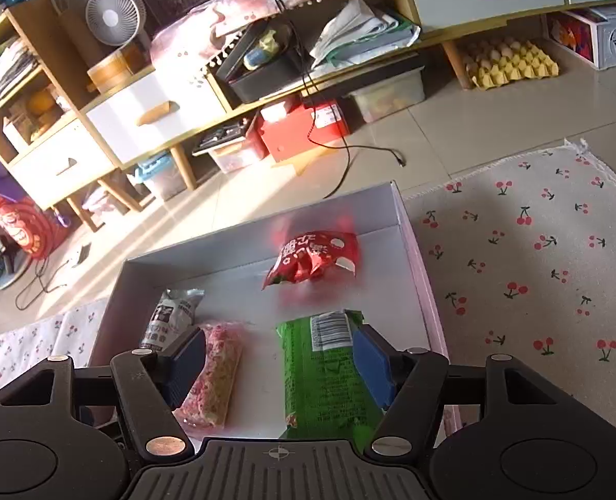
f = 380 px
The distance from the camera to pixel <207, 149> is 100.3cm.
From the lens, the cookie pack near <171, 316> is about 28.0cm away.
A string stretched from the green pack near <325, 365> to pixel <116, 338> would measure 19.7cm.
The image puts the green pack near <325, 365> at a depth of 18.5cm.
In camera coordinates, the red pack near <312, 257> has a depth of 27.2cm.
Of pixel <116, 338> and pixel <85, 67>, the one nearer the lens is pixel <116, 338>.
